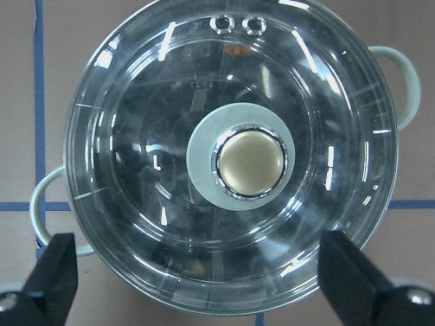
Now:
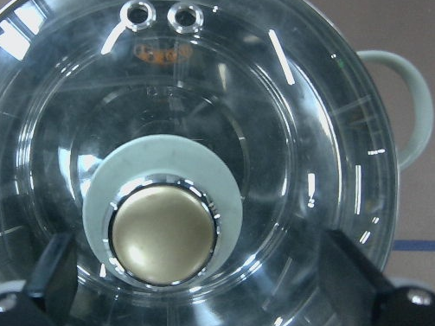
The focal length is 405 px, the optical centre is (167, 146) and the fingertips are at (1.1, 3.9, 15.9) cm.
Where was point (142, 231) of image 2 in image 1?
[239, 161]
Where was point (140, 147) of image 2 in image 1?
[226, 110]
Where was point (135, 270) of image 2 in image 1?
[235, 187]
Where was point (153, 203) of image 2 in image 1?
[245, 142]
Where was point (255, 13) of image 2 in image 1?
[297, 22]
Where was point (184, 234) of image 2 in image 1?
[267, 160]
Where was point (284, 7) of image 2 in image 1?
[317, 18]
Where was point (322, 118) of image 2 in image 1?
[342, 99]
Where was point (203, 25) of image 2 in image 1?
[265, 30]
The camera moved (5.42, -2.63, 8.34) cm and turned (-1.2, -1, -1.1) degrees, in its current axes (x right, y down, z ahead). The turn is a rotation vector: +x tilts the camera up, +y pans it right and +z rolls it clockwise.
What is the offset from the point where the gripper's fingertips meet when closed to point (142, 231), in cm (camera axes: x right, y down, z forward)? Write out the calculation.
Match in image 1: (239, 161)
Lens distortion: small
Without the rotation = (239, 161) rotated by (1.2, 1, 1.1) degrees = (246, 154)
Disparity in x = 246 - 142 = 104 px
Pixels from centre = 246 - 167 = 79 px
Depth = (focal length * move right - pixels from centre * move ahead) / disparity = (405 * 5.42 - 79 * 8.34) / 104 = (2195.1 - 658.86) / 104 = 1536.24 / 104 = 14.8 cm
Right of the camera = (x - centre x) * depth / focal length = (142 - 167) * 14.8 / 405 = -0.9 cm
Down from the camera = (y - centre y) * depth / focal length = (231 - 146) * 14.8 / 405 = 3.1 cm
From the fingertips = (right, down, depth) - fingertips = (-0.9, 3.1, 14.8) - (1.1, 3.9, 15.9) = (-2.0, -0.8, -1.1) cm
Is that point where the fingertips would close? maybe
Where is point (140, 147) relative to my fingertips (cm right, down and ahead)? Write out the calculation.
Match in image 1: (226, 110)
Lens distortion: small
Without the rotation = (226, 110) rotated by (1.2, 1, 1.1) degrees = (234, 103)
Disparity in x = 234 - 140 = 94 px
Pixels from centre = 234 - 167 = 67 px
Depth = (focal length * move right - pixels from centre * move ahead) / disparity = (405 * 5.42 - 67 * 8.34) / 94 = (2195.1 - 558.78) / 94 = 1636.32 / 94 = 17.4 cm
Right of the camera = (x - centre x) * depth / focal length = (140 - 167) * 17.4 / 405 = -1.2 cm
Down from the camera = (y - centre y) * depth / focal length = (147 - 146) * 17.4 / 405 = 0.0 cm
From the fingertips = (right, down, depth) - fingertips = (-1.2, 0.0, 17.4) - (1.1, 3.9, 15.9) = (-2.3, -3.9, 1.5) cm
Is that point where the fingertips would close? no
